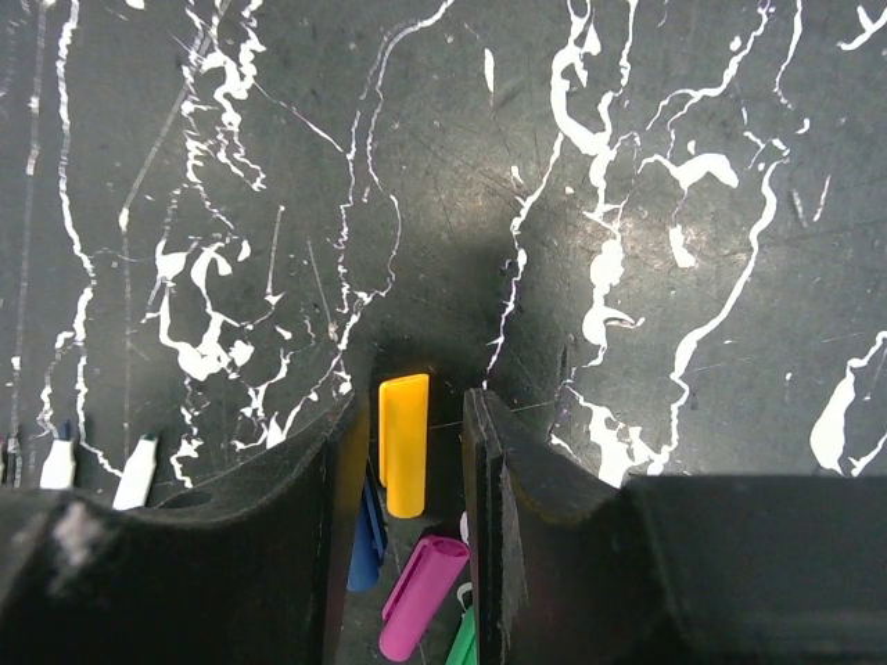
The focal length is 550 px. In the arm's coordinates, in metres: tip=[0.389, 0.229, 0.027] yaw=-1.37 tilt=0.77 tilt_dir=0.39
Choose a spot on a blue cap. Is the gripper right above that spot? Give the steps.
Blue cap: at (367, 532)
Spot straight below the gripper: (416, 397)
Gap right in the picture: about -0.016 m
Gap up in the picture: about -0.043 m
Picture right, in the arm's axes = (cos(yaw), sin(yaw)) = (cos(-1.37), sin(-1.37)) = (0.199, -0.980)
Picture up, in the arm's axes = (-sin(yaw), cos(yaw)) = (0.980, 0.199)
Move = gap right * picture right + gap up * picture up = -0.016 * (0.199, -0.980) + (-0.043) * (0.980, 0.199) = (-0.045, 0.007) m
Target = tip + move = (0.389, 0.229) + (-0.045, 0.007) = (0.344, 0.236) m
Distance to move = sqrt((-0.045)^2 + 0.007^2) = 0.046 m
Lined up (within 0.02 m)? 0.046 >= 0.02, so no
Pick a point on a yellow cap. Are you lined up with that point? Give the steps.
Yellow cap: at (404, 441)
Spot straight below the gripper: (416, 397)
Gap right in the picture: about -0.004 m
Gap up in the picture: about -0.013 m
Picture right, in the arm's axes = (cos(yaw), sin(yaw)) = (cos(-1.37), sin(-1.37)) = (0.199, -0.980)
Picture up, in the arm's axes = (-sin(yaw), cos(yaw)) = (0.980, 0.199)
Move = gap right * picture right + gap up * picture up = -0.004 * (0.199, -0.980) + (-0.013) * (0.980, 0.199) = (-0.014, 0.001) m
Target = tip + move = (0.389, 0.229) + (-0.014, 0.001) = (0.375, 0.230) m
Distance to move = sqrt((-0.014)^2 + 0.001^2) = 0.014 m
Lined up (within 0.02 m)? 0.014 < 0.02, so yes
